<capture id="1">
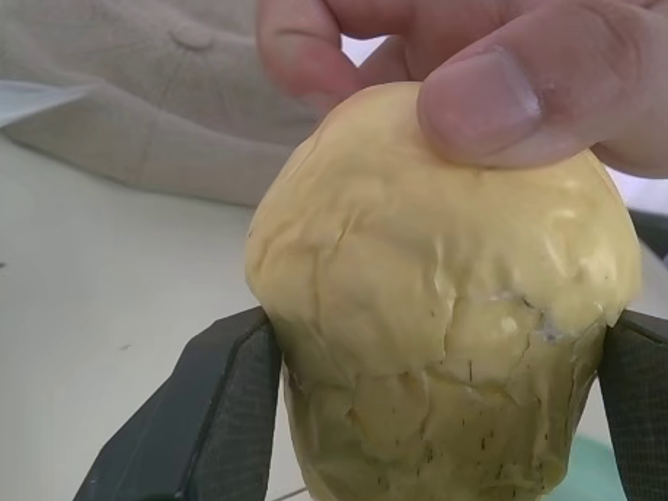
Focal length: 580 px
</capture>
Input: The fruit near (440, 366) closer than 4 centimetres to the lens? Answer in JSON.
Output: {"answer": false}
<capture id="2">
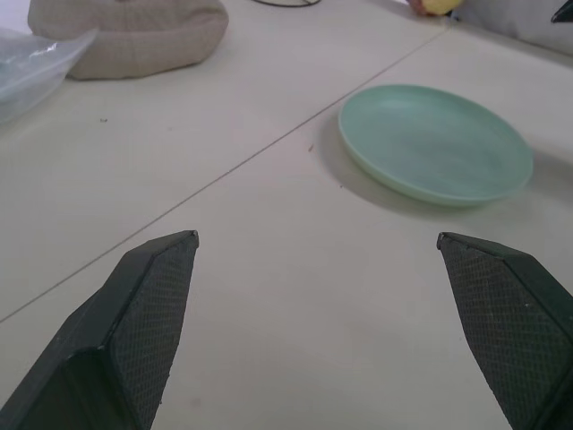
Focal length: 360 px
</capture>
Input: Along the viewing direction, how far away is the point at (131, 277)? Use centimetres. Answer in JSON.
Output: {"answer_cm": 7}
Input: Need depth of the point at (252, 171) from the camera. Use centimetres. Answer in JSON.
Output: {"answer_cm": 32}
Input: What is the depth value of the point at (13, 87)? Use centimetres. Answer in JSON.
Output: {"answer_cm": 34}
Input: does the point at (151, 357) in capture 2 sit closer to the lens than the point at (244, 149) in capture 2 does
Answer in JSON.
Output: {"answer": true}
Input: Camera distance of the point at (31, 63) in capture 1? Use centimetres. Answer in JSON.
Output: {"answer_cm": 35}
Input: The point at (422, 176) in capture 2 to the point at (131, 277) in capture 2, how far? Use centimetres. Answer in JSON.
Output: {"answer_cm": 30}
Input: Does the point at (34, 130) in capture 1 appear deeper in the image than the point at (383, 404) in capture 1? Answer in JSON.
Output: {"answer": true}
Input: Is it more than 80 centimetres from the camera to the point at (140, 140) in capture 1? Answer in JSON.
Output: {"answer": false}
